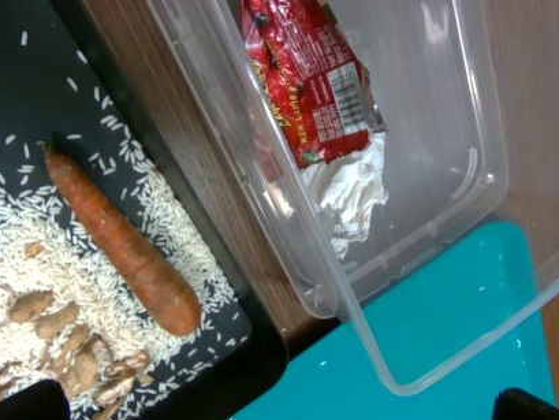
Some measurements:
Width-wise, the carrot comes in at 20 millimetres.
The maximum extent of the carrot is roughly 125 millimetres.
Relative to the camera, the red wrapper sits at a depth of 221 millimetres.
The direct distance between the carrot at 160,286 and the red wrapper at 312,73 works out to 138 millimetres.
The carrot sits 245 millimetres from the camera.
